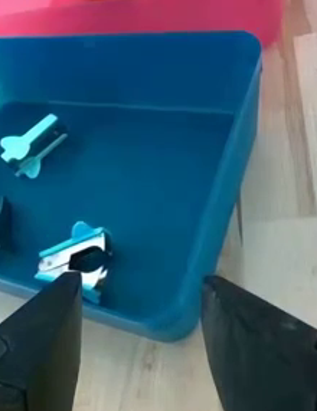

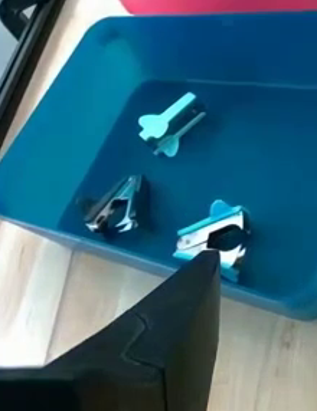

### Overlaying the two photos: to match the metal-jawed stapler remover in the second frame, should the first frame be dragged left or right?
right

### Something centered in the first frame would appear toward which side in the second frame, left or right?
right

